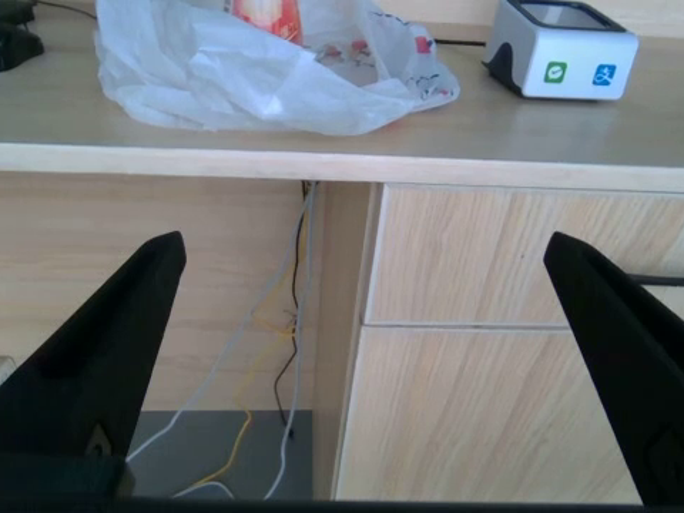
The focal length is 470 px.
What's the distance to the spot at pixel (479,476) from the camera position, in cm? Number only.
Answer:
61.6
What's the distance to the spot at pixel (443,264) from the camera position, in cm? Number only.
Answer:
39.2
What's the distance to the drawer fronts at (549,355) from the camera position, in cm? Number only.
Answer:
48.2
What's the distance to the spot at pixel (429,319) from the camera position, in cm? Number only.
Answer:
43.5
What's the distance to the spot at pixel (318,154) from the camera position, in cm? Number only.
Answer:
31.7
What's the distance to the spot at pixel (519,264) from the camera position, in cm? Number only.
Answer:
39.9
